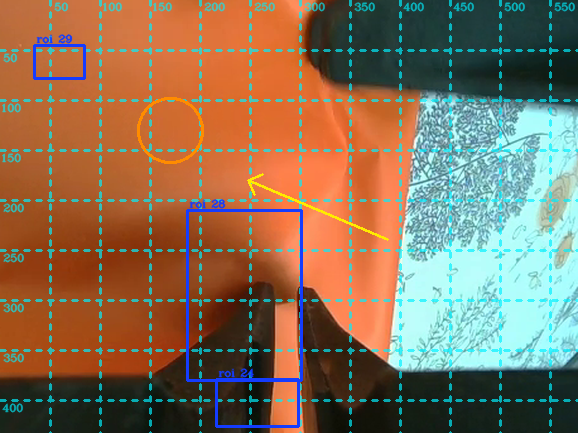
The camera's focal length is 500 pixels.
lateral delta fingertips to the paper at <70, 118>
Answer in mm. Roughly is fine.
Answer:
46 mm to the left
